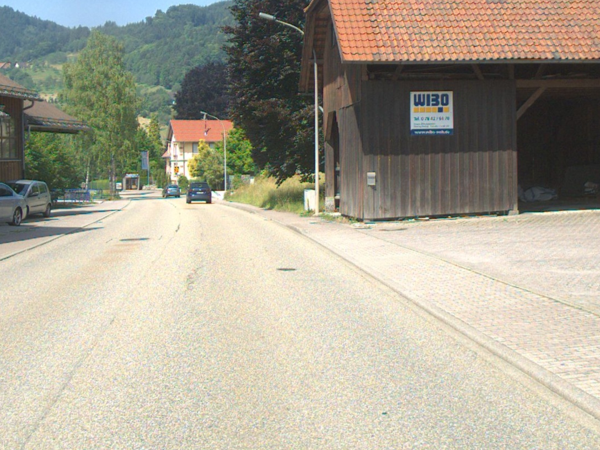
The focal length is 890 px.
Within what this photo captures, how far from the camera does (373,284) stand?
13.5 m

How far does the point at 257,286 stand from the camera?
1288cm

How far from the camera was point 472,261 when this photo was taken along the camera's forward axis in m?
15.6

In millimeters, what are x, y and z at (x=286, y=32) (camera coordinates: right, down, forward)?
(-638, -8632, 41500)

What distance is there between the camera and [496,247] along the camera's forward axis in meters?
18.1

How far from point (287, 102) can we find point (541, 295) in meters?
31.5

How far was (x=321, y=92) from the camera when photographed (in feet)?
119

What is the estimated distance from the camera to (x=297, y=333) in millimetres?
9074

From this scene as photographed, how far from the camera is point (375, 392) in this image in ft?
21.7

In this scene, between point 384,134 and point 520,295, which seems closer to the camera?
point 520,295

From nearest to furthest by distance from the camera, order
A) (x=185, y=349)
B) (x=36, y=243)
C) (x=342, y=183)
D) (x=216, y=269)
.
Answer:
(x=185, y=349) → (x=216, y=269) → (x=36, y=243) → (x=342, y=183)

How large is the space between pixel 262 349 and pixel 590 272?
7.28 meters

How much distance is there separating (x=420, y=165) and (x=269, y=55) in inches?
618

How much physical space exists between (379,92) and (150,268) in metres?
13.5

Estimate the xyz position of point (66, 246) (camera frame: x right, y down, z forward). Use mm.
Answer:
(-5874, 511, 22177)

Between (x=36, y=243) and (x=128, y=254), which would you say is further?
(x=36, y=243)

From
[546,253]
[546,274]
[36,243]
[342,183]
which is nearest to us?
[546,274]

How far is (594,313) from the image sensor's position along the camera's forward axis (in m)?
9.56

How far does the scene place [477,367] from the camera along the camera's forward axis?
7523 millimetres

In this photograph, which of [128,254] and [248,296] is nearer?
[248,296]

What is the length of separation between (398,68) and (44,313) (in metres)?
18.4

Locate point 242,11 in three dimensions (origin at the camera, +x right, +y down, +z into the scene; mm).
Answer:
(-2729, -9676, 41863)

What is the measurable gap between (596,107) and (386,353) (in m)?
30.6
